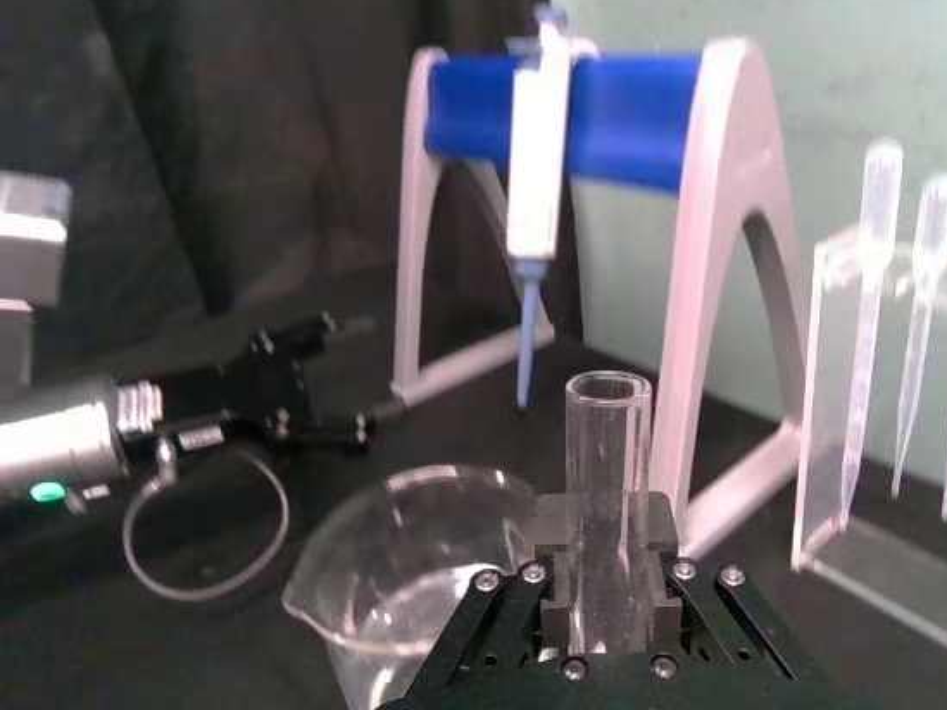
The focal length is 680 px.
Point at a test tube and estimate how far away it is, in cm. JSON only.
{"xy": [592, 478], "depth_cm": 13.9}
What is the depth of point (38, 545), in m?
0.450
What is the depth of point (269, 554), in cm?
38.9
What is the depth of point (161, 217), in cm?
72.7
